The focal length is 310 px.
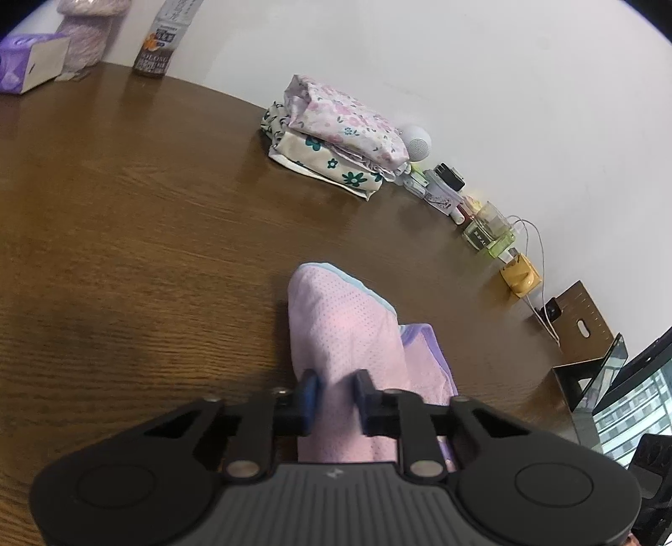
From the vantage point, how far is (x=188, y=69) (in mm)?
393

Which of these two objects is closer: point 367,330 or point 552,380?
point 367,330

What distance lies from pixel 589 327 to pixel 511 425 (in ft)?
4.662

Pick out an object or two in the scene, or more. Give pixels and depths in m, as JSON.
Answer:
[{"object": "garment", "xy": [353, 336], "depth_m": 0.172}]

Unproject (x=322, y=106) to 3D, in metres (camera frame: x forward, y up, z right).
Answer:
(0.308, 0.227, -0.015)

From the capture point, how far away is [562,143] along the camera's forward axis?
0.669 m

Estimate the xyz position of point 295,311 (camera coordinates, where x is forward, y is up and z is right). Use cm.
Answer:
(18.7, -0.5, -2.4)

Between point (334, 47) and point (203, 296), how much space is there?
537 mm

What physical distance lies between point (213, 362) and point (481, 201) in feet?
2.875

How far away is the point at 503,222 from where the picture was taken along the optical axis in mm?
686

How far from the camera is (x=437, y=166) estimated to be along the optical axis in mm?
696

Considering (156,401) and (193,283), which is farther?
(193,283)

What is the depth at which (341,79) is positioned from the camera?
48.9 cm

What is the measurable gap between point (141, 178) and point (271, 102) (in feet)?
1.319

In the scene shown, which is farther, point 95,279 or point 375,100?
point 375,100

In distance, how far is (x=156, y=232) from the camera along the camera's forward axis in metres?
0.189

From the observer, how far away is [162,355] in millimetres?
145

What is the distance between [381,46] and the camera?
1.454 ft
